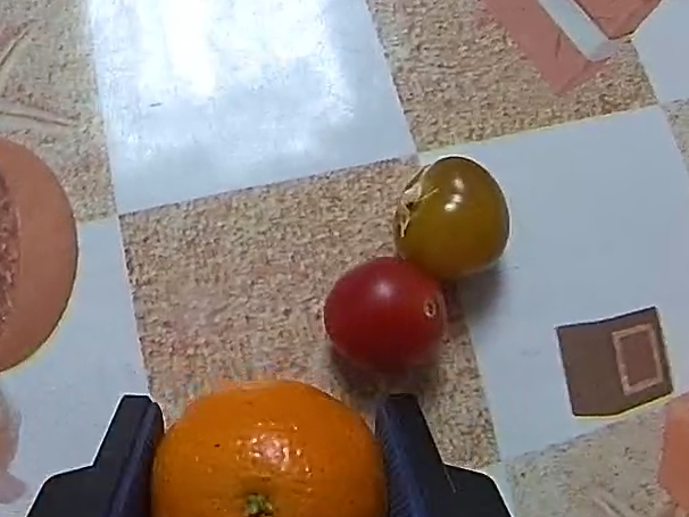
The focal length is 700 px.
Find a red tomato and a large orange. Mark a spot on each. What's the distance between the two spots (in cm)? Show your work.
Red tomato: pixel (385, 313), depth ≈ 11.8 cm
Large orange: pixel (266, 498), depth ≈ 9.5 cm
Difference in the image plane ≈ 3.1 cm
Depth difference = 11.8 − 9.5 = 2.3 cm
Distance = √(difference in the image plane² + depth difference²) = √(3.1² + 2.3²) = 3.9 cm
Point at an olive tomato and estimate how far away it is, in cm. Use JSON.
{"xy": [454, 202], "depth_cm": 12.1}
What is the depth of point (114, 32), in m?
0.154
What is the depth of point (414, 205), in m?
0.124
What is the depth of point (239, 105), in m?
0.148
